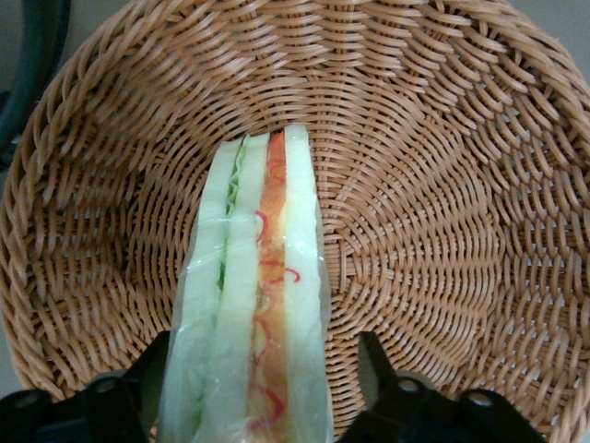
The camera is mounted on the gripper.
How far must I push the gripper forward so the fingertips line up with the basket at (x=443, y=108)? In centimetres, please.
4.9 cm.
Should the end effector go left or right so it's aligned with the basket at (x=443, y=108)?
Right.
